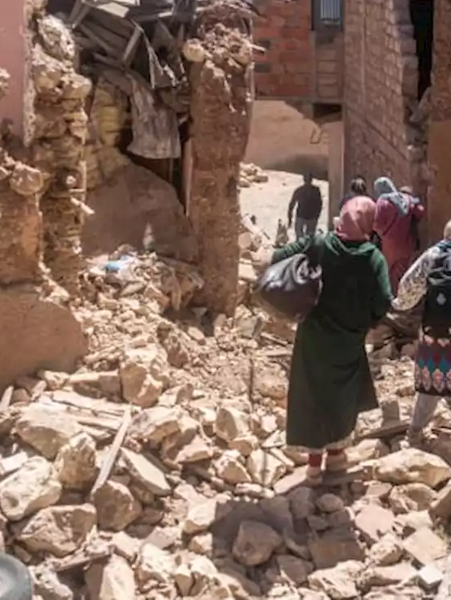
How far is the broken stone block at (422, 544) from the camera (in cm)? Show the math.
Edges: (416, 529), (438, 560)
True span ≈ 16.2 cm
Span in the image = √((438 − 416)² + (560 − 529)²) = 38 px
Focal length ≈ 1080 px
Distance from the camera = focal length × true span / span in the image = 1080 × 16.2 / 38 = 460.4 cm
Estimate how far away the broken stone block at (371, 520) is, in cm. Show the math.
Edges: (362, 534), (390, 510)
True span ≈ 16.6 cm
Span in the image = √((390 − 362)² + (534 − 510)²) = 37 px
Distance from the camera = focal length × true span / span in the image = 1080 × 16.6 / 37 = 484.5 cm
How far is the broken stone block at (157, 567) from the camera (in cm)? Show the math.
Edges: (145, 543), (145, 585)
True span ≈ 17.0 cm
Span in the image = 585 − 543 = 42 px
Distance from the camera = focal length × true span / span in the image = 1080 × 17.0 / 42 = 437.1 cm
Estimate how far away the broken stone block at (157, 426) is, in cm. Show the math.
Edges: (134, 437), (180, 409)
True span ≈ 25.1 cm
Span in the image = √((180 − 134)² + (437 − 409)²) = 54 px
Distance from the camera = focal length × true span / span in the image = 1080 × 25.1 / 54 = 502.0 cm
